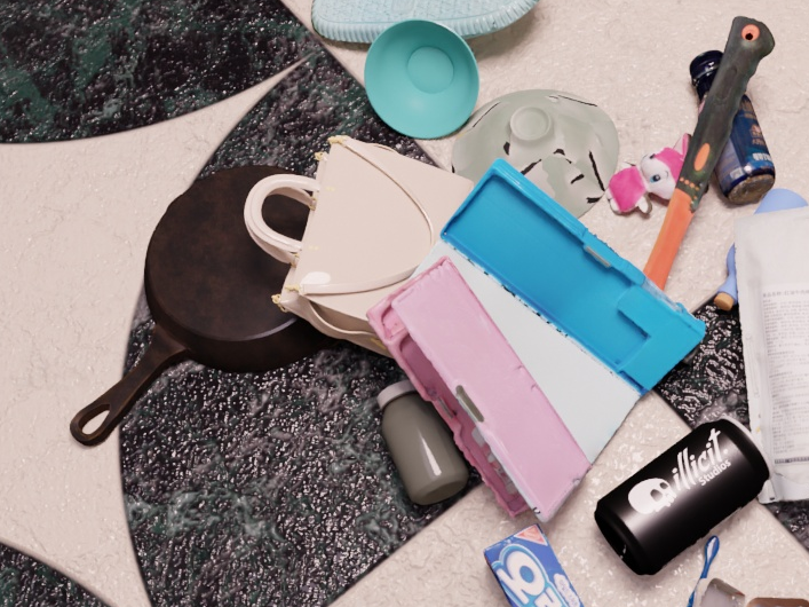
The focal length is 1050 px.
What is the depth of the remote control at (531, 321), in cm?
102.3
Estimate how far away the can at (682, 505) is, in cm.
92.2
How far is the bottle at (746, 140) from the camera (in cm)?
105.8
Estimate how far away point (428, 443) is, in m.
0.94
